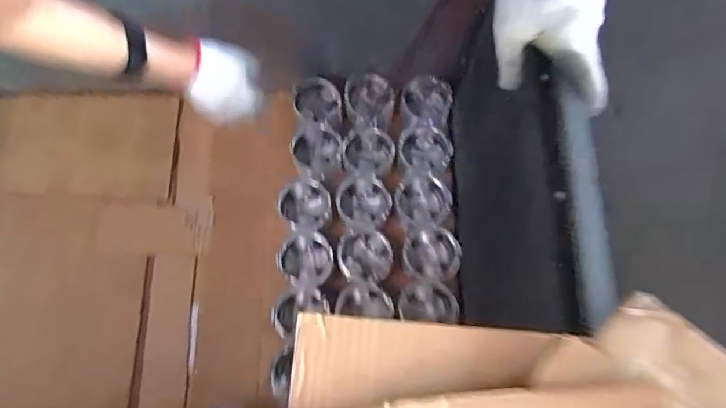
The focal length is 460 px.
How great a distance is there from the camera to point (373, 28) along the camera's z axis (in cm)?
80.3

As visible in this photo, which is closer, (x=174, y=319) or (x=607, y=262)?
(x=607, y=262)

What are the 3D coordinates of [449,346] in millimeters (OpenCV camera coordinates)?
(66, 108, 350)

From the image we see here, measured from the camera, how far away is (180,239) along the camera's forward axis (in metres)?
0.887

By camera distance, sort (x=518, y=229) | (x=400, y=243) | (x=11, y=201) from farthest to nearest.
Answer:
(x=11, y=201)
(x=400, y=243)
(x=518, y=229)

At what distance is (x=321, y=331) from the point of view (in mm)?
350

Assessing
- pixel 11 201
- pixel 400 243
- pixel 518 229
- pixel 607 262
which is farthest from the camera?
pixel 11 201

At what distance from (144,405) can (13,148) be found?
581mm

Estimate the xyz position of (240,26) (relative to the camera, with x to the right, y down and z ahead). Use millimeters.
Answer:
(-199, -290, 754)

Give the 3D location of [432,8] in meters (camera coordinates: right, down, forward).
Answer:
(0.113, -0.316, 0.748)

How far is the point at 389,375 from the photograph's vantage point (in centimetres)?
34.0

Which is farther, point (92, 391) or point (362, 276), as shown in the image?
point (92, 391)

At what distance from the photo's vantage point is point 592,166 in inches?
15.70

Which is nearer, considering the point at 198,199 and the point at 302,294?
the point at 302,294

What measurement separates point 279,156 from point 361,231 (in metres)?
0.233

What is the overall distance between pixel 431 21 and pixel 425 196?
298 mm

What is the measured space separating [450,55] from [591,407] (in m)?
0.649

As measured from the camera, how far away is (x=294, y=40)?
804mm

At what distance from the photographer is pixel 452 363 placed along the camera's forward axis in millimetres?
344

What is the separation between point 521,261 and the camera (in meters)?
0.722

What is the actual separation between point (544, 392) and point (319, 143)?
2.129 ft

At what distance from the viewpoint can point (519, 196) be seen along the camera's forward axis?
0.731 meters

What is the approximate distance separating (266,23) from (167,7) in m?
0.155
